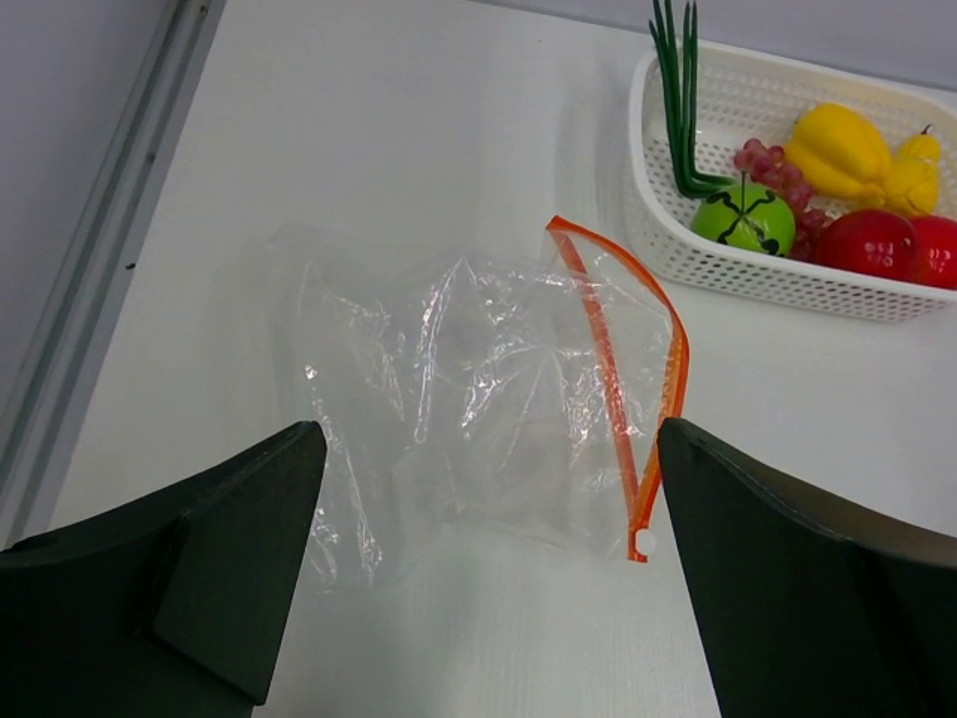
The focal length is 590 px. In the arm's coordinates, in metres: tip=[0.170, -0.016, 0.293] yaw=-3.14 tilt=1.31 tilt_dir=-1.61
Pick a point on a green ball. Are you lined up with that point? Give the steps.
Green ball: at (745, 217)
Where the gripper would land if lowered vertically: (424, 560)
Gap right in the picture ≈ 0.238 m
Gap up in the picture ≈ 0.258 m
Picture right, in the arm's axes = (cos(yaw), sin(yaw)) = (cos(-3.14), sin(-3.14)) = (-1.000, -0.002)
Picture up, in the arm's axes = (-sin(yaw), cos(yaw)) = (0.002, -1.000)
Move = gap right * picture right + gap up * picture up = 0.238 * (-1.000, -0.002) + 0.258 * (0.002, -1.000) = (-0.237, -0.258) m
Goal = tip + move = (0.170, -0.016) + (-0.237, -0.258) = (-0.067, -0.274) m
Length of the move = sqrt((-0.237)^2 + (-0.258)^2) = 0.350 m
Lined up (within 0.02 m)? 0.350 >= 0.02, so no
